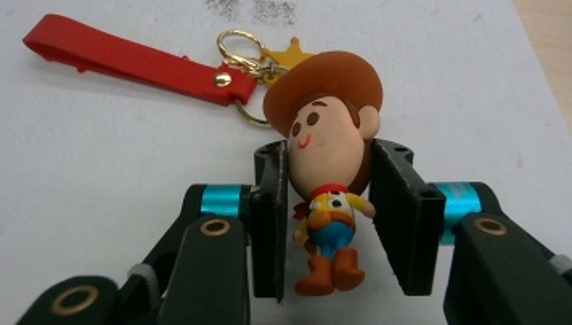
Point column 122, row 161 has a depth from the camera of 13.4 cm.
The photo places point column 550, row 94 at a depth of 15.0 cm.
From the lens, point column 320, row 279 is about 7.2 cm away.
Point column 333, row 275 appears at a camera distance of 7.3 cm.
